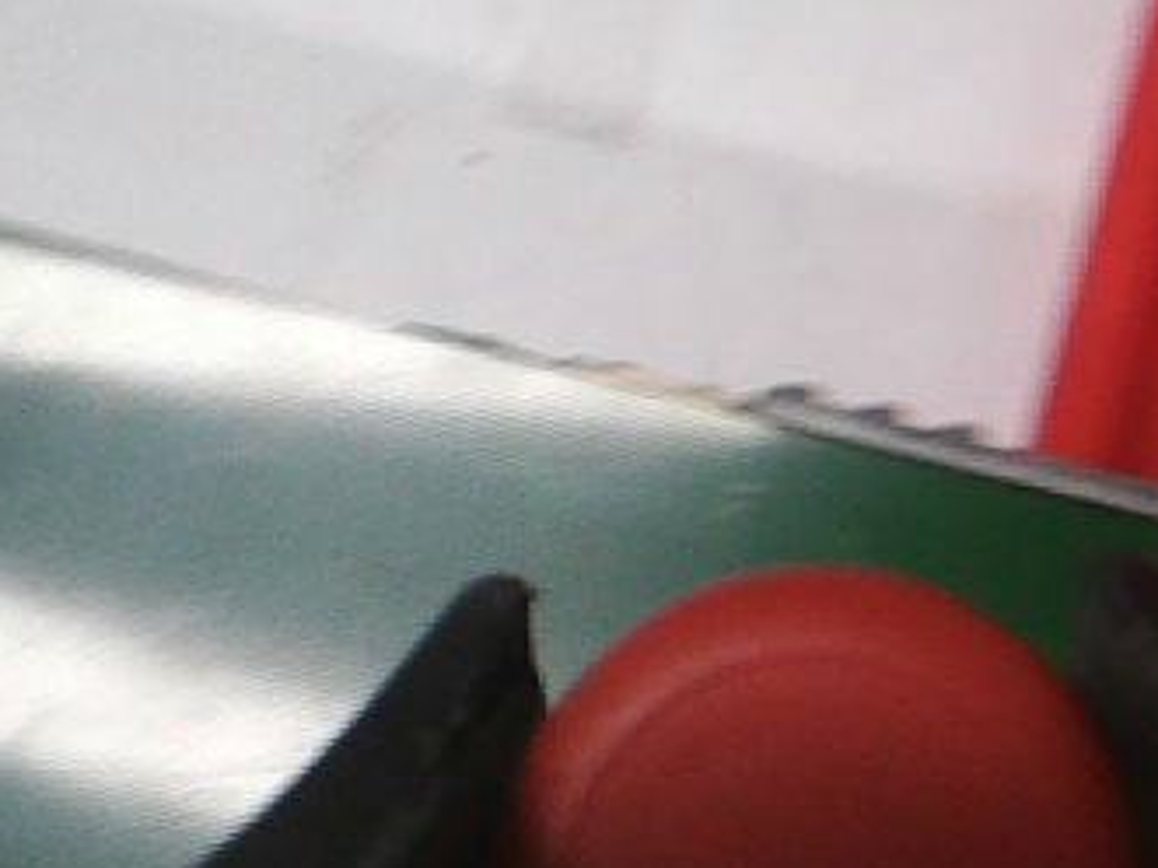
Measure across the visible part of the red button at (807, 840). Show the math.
Physical span ~ 3.4 cm
Edge pixels: (509, 840), (1131, 840)
Apparent span = 1131 - 509 = 622 px
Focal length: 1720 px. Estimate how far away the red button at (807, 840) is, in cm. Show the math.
Depth = focal length * physical span / apparent span = 1720 * 3.4 / 622 = 9.4 cm
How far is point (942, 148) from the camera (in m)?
0.361
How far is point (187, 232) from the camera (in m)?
0.354
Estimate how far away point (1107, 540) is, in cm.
26.2
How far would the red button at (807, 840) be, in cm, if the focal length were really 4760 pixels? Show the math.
Depth = focal length * physical span / apparent span = 4760 * 3.4 / 622 = 26.0 cm
